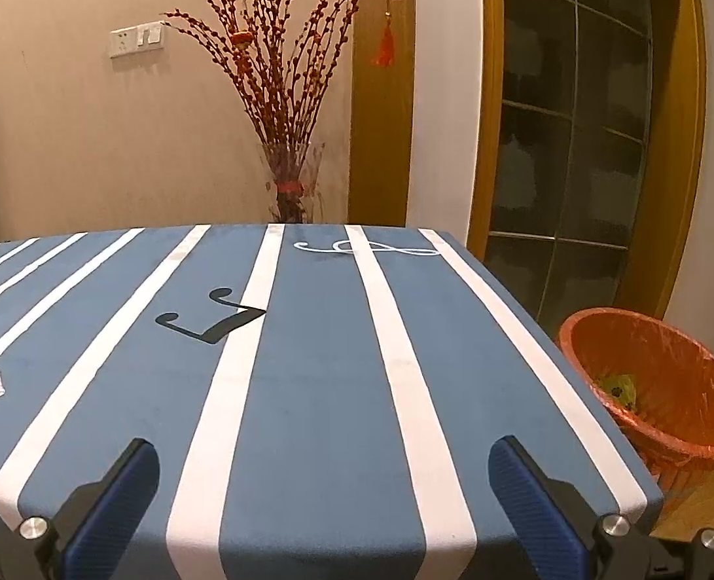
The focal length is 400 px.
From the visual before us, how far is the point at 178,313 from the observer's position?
0.370 m

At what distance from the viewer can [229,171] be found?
40.65 inches

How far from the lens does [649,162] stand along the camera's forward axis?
1364 millimetres

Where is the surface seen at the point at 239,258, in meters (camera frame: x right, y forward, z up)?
(-0.156, 0.521, 0.043)

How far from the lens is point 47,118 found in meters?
0.866

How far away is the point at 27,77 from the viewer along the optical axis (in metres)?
0.792

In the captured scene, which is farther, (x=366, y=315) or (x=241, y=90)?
(x=241, y=90)

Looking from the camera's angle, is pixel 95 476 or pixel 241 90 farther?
pixel 241 90

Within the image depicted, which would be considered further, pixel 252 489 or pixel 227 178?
pixel 227 178

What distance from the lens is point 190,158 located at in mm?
999

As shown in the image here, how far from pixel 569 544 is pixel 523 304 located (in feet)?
5.603

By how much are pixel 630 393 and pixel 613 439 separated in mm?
313

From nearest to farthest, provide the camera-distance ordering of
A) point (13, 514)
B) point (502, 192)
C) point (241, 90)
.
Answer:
point (13, 514), point (241, 90), point (502, 192)

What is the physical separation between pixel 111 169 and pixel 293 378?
3.399ft

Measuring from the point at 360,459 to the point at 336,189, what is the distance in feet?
3.086

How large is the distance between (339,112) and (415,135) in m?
0.214

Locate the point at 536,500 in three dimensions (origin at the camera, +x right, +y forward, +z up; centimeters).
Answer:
(4.6, 8.3, -5.1)

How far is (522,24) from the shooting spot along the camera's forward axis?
3.788ft

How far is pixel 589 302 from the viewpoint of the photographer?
5.457ft

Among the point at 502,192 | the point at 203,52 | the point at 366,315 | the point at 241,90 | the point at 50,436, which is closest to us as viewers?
the point at 50,436

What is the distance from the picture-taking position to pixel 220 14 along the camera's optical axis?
23.27 inches

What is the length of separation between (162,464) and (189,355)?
0.120 metres

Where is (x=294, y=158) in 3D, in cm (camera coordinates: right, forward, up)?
(-11.4, 73.2, 25.2)
